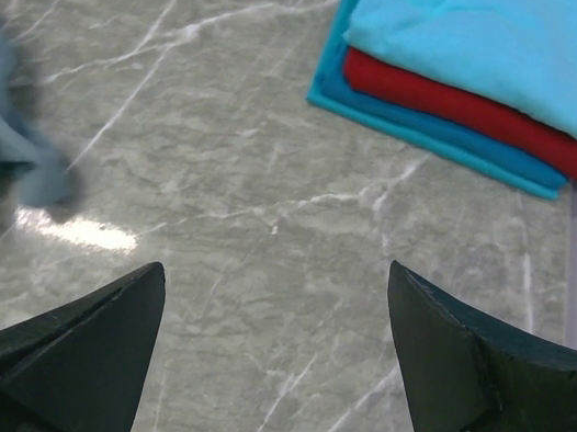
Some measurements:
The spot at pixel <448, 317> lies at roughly 10 centimetres from the camera.
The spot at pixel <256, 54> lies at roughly 37 centimetres from the camera.
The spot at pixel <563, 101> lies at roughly 31 centimetres from the camera.
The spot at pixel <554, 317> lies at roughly 36 centimetres from the camera.
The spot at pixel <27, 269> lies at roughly 30 centimetres from the camera.
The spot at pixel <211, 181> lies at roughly 34 centimetres from the camera.
